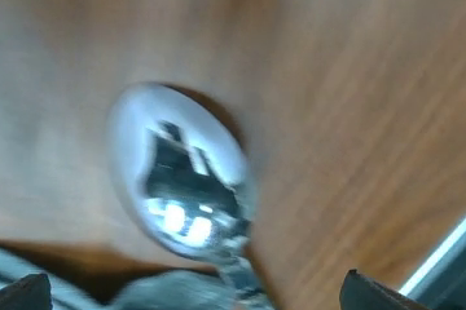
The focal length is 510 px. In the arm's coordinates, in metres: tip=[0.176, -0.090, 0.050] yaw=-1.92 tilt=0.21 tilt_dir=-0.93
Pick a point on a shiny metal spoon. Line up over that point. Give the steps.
Shiny metal spoon: at (181, 169)
Where the gripper would land: (184, 215)
Offset right in the image ≈ 0.001 m
Offset up in the image ≈ 0.016 m
Image right, in the arm's axes = (cos(yaw), sin(yaw)) = (cos(-1.92), sin(-1.92)) = (-0.342, -0.940)
Image up, in the arm's axes = (-sin(yaw), cos(yaw)) = (0.940, -0.342)
Move = offset right · image right + offset up · image up = 0.001 · (-0.342, -0.940) + 0.016 · (0.940, -0.342) = (0.015, -0.006) m
Goal = tip + move = (0.176, -0.090) + (0.015, -0.006) = (0.191, -0.096) m
Distance to move = √(0.015² + (-0.006)²) = 0.016 m
Lined up already (within 0.02 m)? 0.016 < 0.02, so yes
